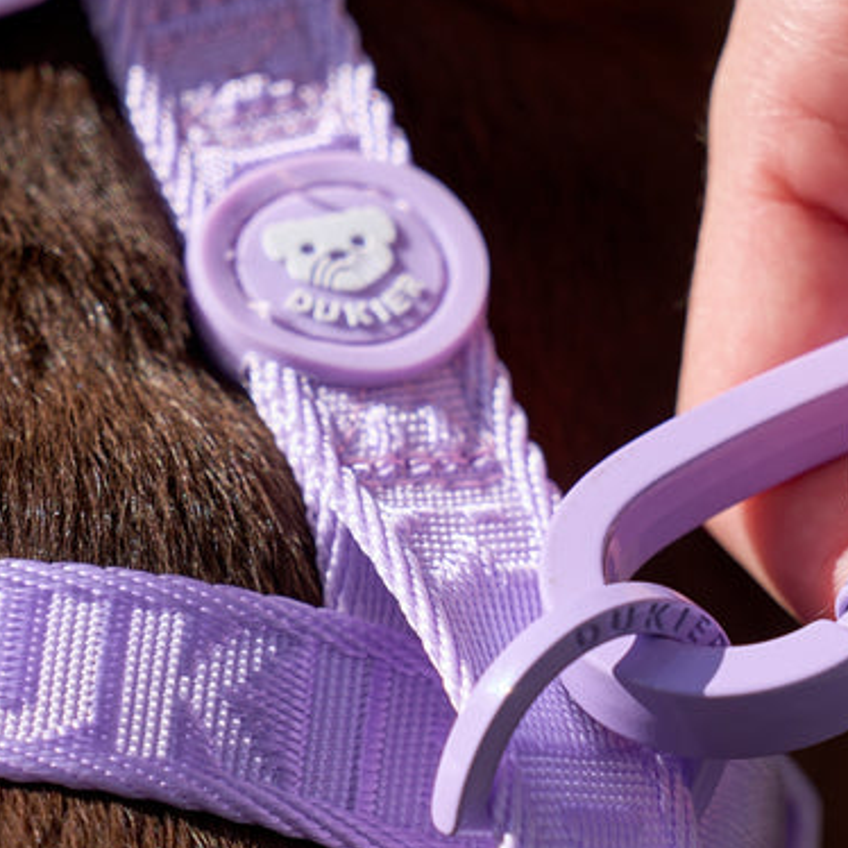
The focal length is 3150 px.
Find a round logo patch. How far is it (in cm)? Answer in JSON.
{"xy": [338, 268], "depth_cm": 26.2}
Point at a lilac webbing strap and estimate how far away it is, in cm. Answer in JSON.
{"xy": [363, 450], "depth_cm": 25.6}
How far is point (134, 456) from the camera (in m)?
0.249
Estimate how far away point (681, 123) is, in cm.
30.4
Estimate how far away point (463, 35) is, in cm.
29.0
